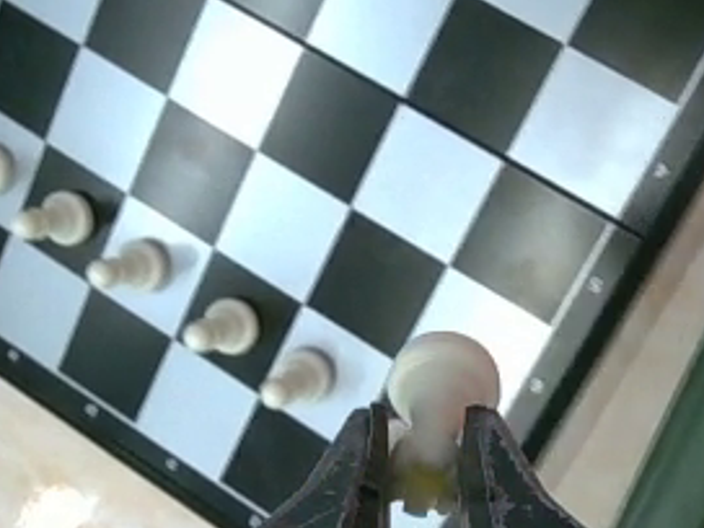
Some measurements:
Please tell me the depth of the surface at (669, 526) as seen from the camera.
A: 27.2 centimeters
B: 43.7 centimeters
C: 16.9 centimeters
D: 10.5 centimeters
A
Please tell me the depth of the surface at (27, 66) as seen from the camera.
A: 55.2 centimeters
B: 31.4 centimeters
B
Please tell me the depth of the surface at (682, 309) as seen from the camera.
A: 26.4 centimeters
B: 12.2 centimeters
A
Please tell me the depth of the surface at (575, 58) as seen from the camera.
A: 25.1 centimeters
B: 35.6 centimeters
A
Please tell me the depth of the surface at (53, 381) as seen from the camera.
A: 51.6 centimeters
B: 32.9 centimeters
B
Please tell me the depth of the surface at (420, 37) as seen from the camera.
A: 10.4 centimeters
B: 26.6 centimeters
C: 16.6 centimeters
B
